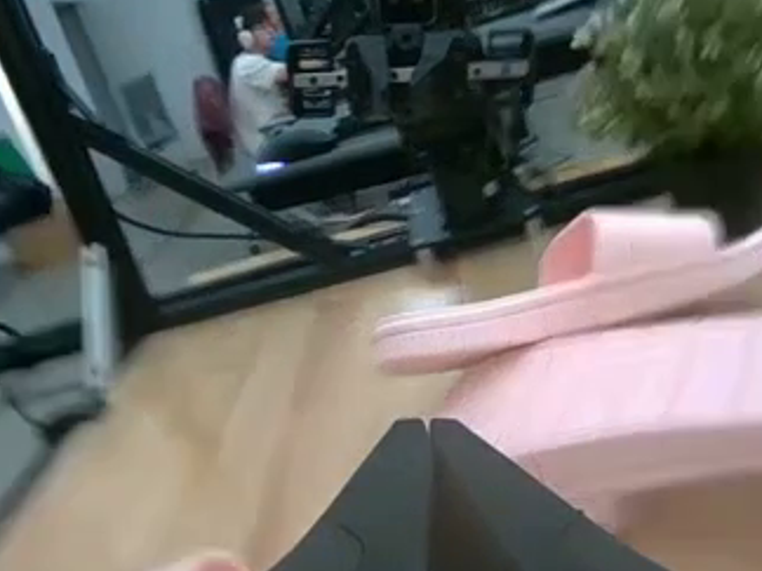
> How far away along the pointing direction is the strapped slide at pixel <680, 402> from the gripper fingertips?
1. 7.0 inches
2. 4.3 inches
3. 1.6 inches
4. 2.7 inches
1
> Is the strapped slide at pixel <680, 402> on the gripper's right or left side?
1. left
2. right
2
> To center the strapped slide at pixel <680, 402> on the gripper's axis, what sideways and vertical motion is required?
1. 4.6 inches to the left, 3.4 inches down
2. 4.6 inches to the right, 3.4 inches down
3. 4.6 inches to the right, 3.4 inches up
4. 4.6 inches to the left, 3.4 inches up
2
